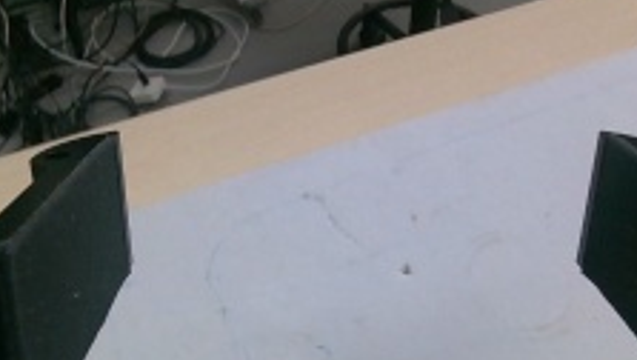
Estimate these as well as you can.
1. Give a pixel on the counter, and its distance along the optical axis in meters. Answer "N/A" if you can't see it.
(438, 250), 0.320 m
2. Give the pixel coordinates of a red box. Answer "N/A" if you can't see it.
N/A
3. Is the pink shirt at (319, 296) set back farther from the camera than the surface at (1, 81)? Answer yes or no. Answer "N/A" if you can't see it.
N/A
